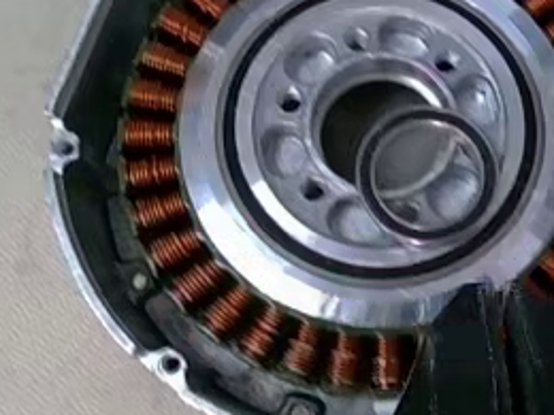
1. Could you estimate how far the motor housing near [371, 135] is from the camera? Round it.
12 centimetres
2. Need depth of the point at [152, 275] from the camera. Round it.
12 centimetres
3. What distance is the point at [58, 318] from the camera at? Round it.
14 centimetres
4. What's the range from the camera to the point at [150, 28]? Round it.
13 centimetres
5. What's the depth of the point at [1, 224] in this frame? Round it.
15 centimetres
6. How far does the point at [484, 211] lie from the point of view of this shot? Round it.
12 centimetres
